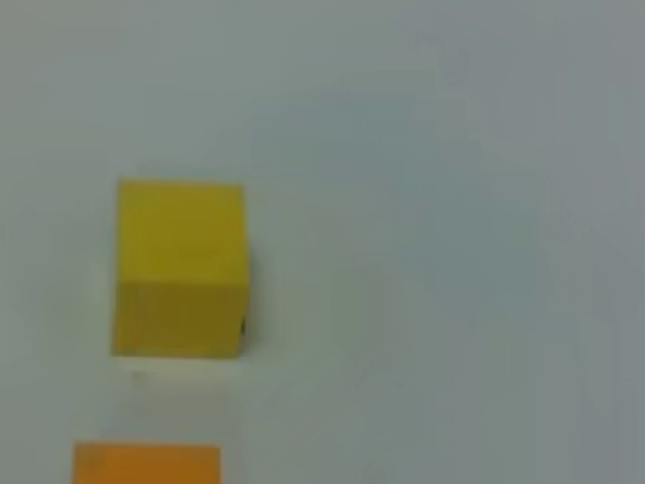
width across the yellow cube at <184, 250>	39 millimeters
